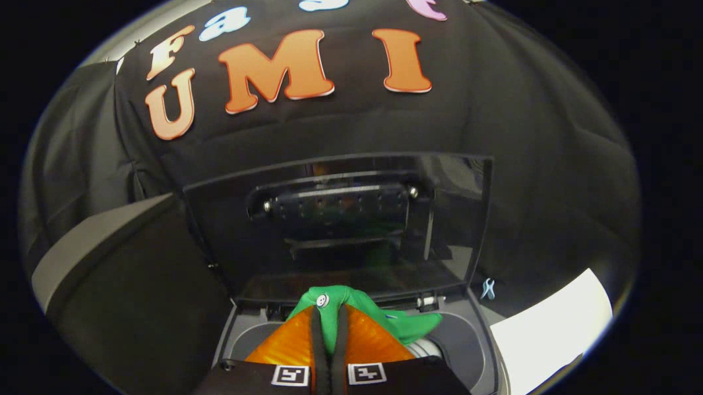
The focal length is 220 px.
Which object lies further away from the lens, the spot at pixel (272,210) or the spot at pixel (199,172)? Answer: the spot at pixel (199,172)
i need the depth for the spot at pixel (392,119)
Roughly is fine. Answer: about 68 cm
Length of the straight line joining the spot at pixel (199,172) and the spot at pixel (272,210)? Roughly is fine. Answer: about 78 cm
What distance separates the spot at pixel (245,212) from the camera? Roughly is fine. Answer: about 24 cm
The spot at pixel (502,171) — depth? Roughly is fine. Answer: about 73 cm
